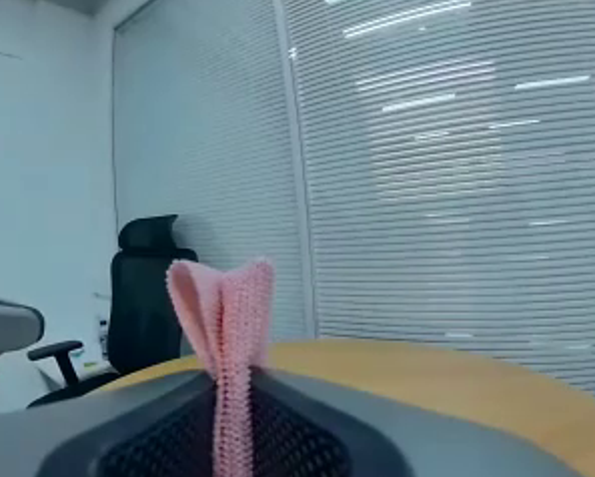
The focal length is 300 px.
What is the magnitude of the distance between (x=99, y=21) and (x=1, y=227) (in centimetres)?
150.7

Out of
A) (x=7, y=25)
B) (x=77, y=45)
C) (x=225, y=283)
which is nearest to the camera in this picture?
(x=225, y=283)

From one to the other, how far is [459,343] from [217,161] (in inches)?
43.06

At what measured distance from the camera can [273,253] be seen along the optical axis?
1.13 m

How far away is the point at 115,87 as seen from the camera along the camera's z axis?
57.00 inches

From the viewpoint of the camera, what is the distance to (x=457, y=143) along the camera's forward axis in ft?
2.75

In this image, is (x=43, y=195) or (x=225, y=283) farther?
(x=43, y=195)

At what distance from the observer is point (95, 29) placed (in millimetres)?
1494

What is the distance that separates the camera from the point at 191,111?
1242mm

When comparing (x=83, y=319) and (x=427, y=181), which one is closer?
(x=427, y=181)

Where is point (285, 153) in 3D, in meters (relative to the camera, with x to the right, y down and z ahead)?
(-0.039, -0.310, 1.081)

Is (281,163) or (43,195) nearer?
(281,163)

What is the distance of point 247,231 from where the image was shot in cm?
117.2

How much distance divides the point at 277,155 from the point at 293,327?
64.3 centimetres

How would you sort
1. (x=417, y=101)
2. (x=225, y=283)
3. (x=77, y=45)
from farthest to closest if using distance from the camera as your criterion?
1. (x=77, y=45)
2. (x=417, y=101)
3. (x=225, y=283)

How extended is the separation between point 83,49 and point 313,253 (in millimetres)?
1967

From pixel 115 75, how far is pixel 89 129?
0.38 metres

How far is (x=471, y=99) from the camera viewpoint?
80.8cm

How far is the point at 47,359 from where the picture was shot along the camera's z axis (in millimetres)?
1219

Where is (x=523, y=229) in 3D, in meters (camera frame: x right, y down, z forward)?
(0.639, -0.019, 0.782)

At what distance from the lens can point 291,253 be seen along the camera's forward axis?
1104mm

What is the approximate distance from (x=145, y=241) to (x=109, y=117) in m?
0.87

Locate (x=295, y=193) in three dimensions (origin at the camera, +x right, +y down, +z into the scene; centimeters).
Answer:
(-0.5, -16.1, 107.9)
